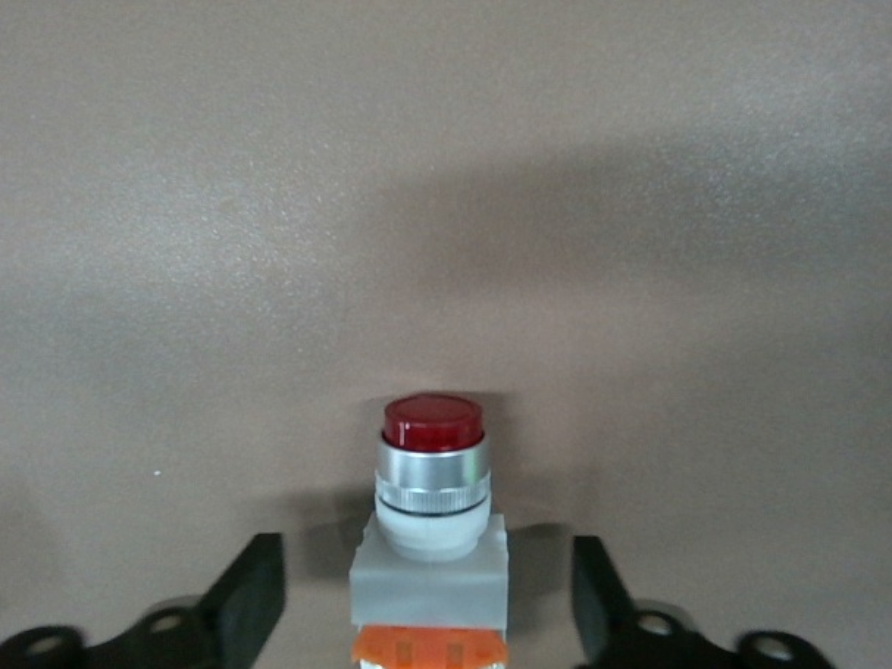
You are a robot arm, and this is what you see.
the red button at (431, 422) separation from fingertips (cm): 6.1
